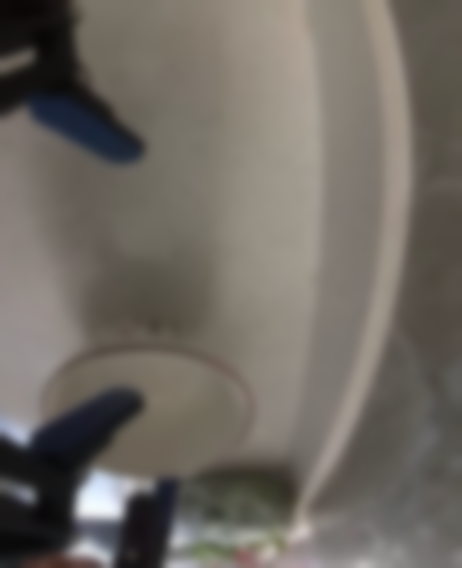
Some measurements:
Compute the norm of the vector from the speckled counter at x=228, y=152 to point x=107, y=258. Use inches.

3.7 inches

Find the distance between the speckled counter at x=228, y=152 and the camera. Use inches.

5.6 inches

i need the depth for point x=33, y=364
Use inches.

6.4 inches

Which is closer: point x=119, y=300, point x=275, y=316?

Point x=119, y=300

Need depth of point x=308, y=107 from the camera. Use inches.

5.6 inches

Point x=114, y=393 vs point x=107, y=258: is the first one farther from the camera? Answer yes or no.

No

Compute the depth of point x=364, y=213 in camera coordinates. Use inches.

5.3 inches

